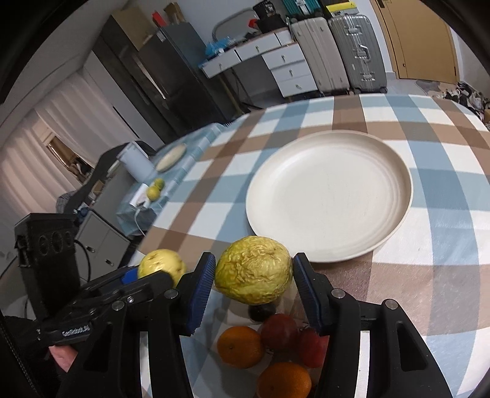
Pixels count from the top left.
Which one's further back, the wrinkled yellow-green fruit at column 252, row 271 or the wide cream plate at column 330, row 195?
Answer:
The wide cream plate
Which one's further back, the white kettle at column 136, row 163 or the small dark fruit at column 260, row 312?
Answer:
The white kettle
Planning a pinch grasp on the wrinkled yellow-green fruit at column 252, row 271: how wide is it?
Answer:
4.8cm
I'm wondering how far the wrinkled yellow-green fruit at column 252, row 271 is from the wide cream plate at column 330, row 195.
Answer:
15.7cm
